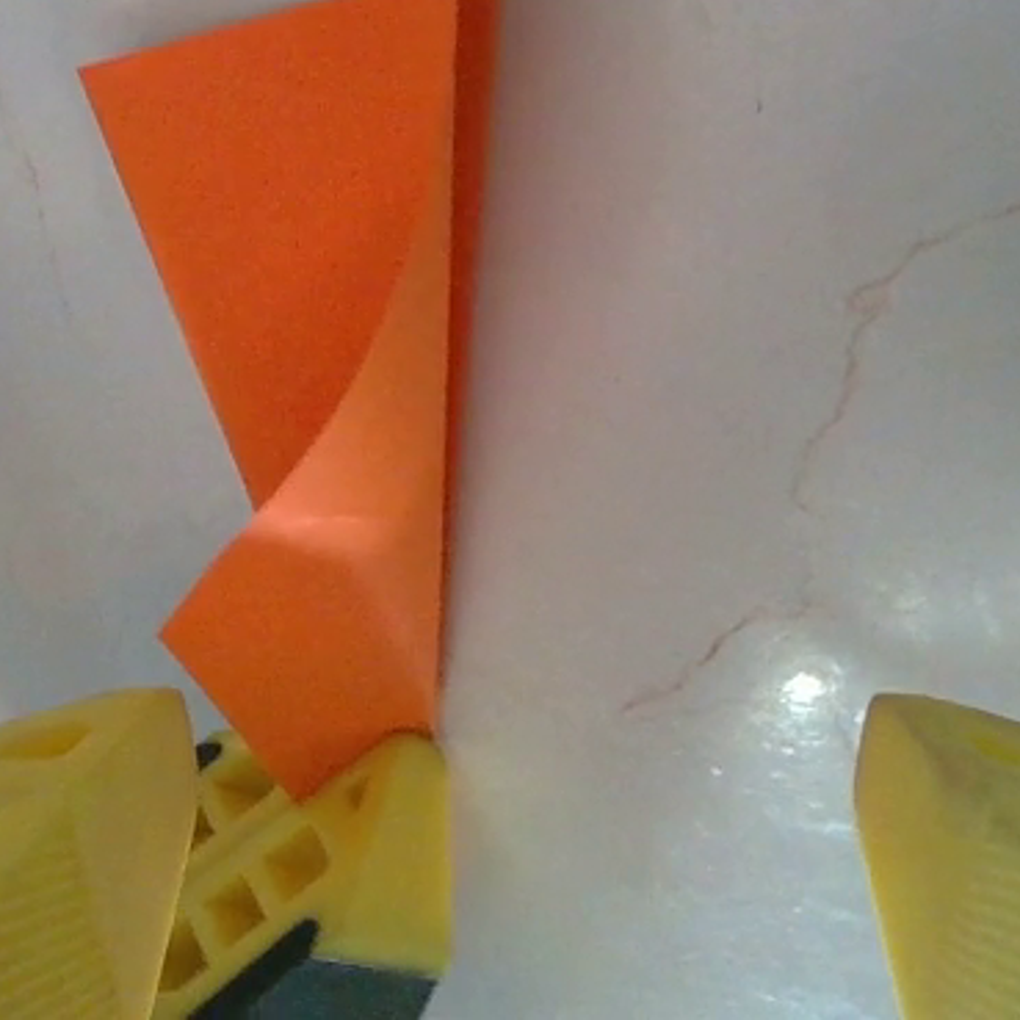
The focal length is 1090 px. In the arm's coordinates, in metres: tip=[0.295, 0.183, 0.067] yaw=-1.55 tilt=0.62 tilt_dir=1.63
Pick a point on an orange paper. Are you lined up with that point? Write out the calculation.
Orange paper: pixel (299, 150)
Spot straight below the gripper: (786, 461)
Offset right in the picture: about -0.073 m
Offset up in the picture: about 0.027 m
Picture right, in the arm's axes = (cos(yaw), sin(yaw)) = (cos(-1.55), sin(-1.55)) = (0.021, -1.000)
Picture up, in the arm's axes = (-sin(yaw), cos(yaw)) = (1.000, 0.021)
Move = offset right * picture right + offset up * picture up = -0.073 * (0.021, -1.000) + 0.027 * (1.000, 0.021) = (0.025, 0.074) m
Target = tip + move = (0.295, 0.183) + (0.025, 0.074) = (0.320, 0.257) m
Distance to move = sqrt(0.025^2 + 0.074^2) = 0.078 m
Lined up (within 0.02 m)? 0.078 >= 0.02, so no
